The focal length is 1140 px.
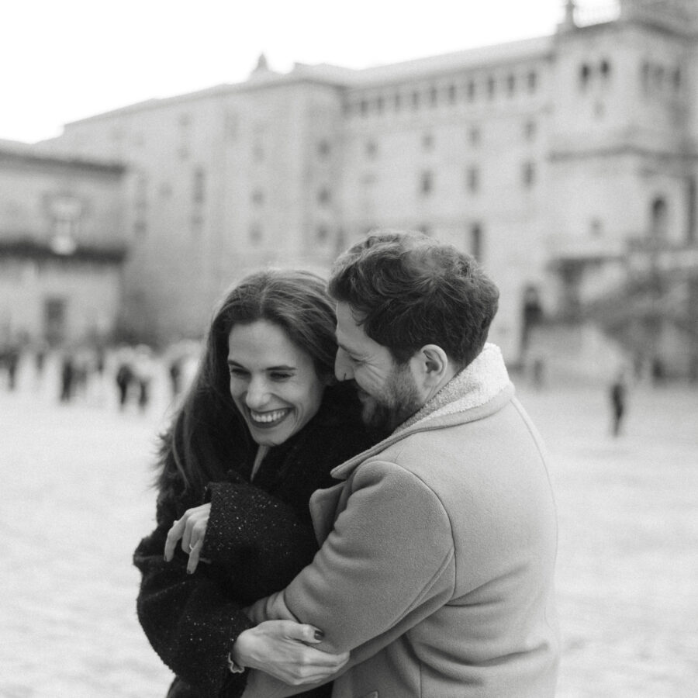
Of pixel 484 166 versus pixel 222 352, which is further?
pixel 484 166

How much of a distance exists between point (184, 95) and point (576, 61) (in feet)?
89.8

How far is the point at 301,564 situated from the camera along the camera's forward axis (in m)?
2.63

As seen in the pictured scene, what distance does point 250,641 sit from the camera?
2555 millimetres

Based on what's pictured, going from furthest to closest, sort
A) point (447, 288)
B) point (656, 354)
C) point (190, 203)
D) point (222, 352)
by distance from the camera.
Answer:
point (190, 203) > point (656, 354) > point (222, 352) > point (447, 288)

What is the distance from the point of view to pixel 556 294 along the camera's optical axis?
163 feet

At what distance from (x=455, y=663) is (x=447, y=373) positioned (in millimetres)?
638

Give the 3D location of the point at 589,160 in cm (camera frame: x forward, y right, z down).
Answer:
(4825, 1021, -801)

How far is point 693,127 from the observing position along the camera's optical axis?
163 ft

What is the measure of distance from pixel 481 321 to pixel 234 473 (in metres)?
0.78

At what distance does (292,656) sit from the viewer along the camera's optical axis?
97.1 inches

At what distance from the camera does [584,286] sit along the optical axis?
4825 centimetres

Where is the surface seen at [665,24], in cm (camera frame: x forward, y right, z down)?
(4797, 1333, -1369)

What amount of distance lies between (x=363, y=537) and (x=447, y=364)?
0.43 meters

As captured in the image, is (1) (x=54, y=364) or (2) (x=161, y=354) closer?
(1) (x=54, y=364)

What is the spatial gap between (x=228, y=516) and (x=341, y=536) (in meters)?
0.31

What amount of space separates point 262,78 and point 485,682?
207 ft

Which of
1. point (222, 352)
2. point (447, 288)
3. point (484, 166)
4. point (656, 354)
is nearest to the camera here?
point (447, 288)

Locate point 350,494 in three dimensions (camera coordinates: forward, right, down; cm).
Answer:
(251, 0, 32)

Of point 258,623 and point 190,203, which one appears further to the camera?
point 190,203

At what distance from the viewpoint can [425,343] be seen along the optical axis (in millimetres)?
2498

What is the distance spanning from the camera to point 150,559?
9.60 ft

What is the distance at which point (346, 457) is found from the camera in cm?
279
